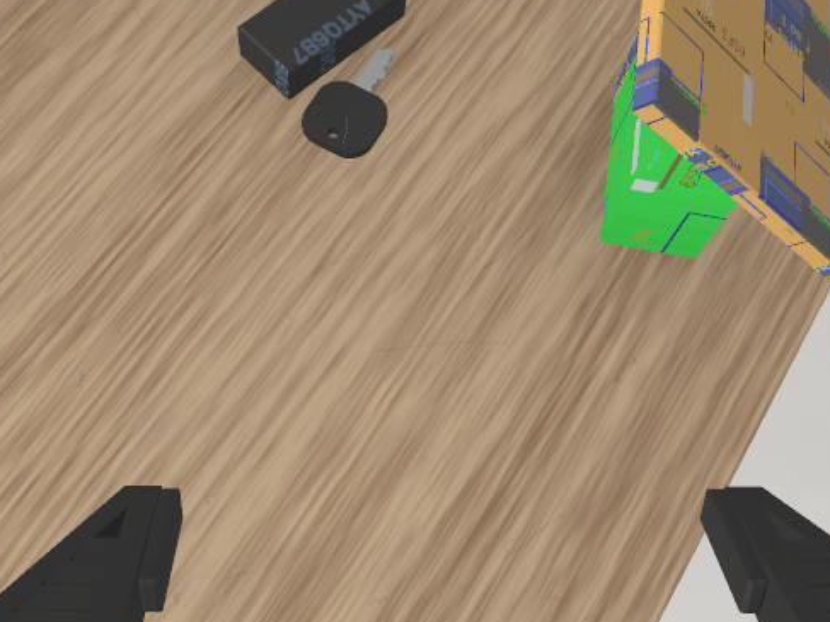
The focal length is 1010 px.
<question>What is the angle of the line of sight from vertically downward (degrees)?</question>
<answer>~25°.</answer>
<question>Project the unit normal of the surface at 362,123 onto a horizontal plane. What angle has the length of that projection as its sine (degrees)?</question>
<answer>~0°.</answer>
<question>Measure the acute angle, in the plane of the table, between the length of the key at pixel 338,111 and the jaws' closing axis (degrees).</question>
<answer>~61°.</answer>
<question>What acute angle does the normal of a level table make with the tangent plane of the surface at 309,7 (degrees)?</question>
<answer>~90°.</answer>
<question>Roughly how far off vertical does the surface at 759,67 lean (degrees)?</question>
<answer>~51°.</answer>
